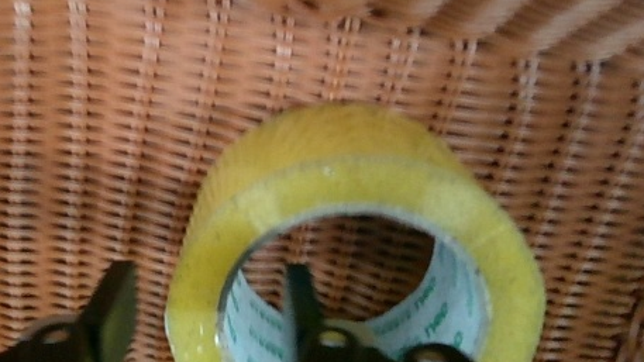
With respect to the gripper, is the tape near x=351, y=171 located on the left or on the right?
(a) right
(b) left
a
